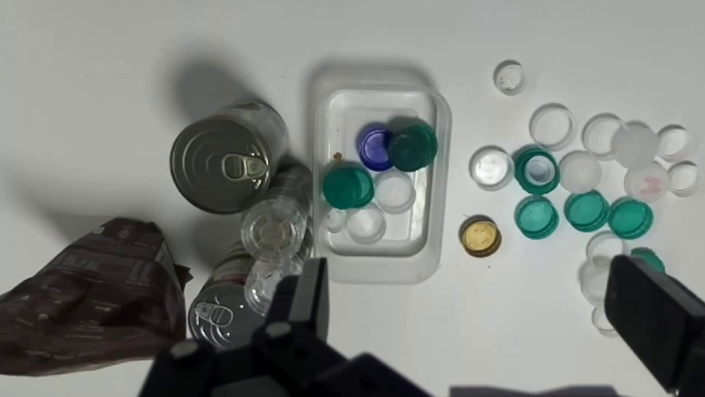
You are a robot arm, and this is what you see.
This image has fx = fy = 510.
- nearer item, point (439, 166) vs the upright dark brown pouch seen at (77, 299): the upright dark brown pouch seen at (77, 299)
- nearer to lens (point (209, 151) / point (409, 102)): point (209, 151)
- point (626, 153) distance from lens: 18.8 in
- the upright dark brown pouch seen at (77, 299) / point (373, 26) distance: 13.2 in
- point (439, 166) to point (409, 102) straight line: 2.7 in
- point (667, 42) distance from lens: 17.8 in
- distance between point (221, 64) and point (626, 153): 15.1 in
